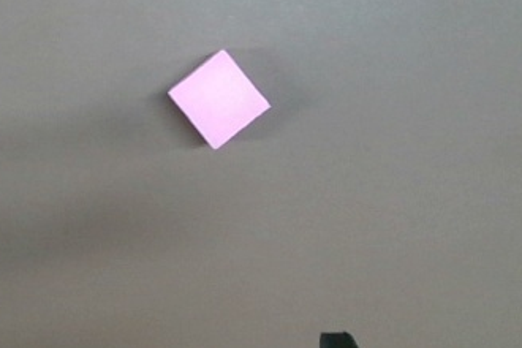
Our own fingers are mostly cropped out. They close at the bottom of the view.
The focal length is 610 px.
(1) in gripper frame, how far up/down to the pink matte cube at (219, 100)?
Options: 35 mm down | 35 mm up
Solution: 35 mm up
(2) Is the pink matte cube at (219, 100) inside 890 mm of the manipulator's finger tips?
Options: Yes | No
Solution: Yes
